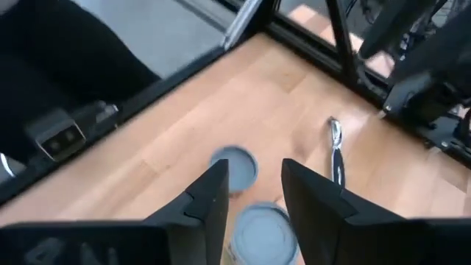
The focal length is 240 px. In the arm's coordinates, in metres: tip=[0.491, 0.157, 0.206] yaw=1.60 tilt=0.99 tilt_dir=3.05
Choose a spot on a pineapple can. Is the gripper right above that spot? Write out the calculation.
Pineapple can: pixel (262, 232)
Spot straight below the gripper: (210, 250)
Gap right in the picture ≈ 0.039 m
Gap up in the picture ≈ 0.004 m
Picture right, in the arm's axes = (cos(yaw), sin(yaw)) = (cos(1.60), sin(1.60)) = (-0.029, 1.000)
Picture up, in the arm's axes = (-sin(yaw), cos(yaw)) = (-1.000, -0.029)
Move = gap right * picture right + gap up * picture up = 0.039 * (-0.029, 1.000) + 0.004 * (-1.000, -0.029) = (-0.005, 0.039) m
Target = tip + move = (0.491, 0.157) + (-0.005, 0.039) = (0.486, 0.196) m
Distance to move = sqrt((-0.005)^2 + 0.039^2) = 0.039 m
Lined up (within 0.02 m)? 0.039 >= 0.02, so no
